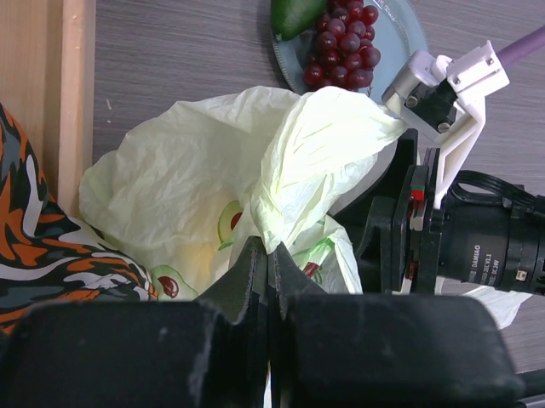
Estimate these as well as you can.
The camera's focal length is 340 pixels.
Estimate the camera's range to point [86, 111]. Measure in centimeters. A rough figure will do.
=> 29 cm
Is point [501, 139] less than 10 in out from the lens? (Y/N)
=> N
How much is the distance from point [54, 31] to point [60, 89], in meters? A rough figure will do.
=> 0.09 m
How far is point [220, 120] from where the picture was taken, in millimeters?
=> 200 mm
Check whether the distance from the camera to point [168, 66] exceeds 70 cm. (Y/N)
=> N
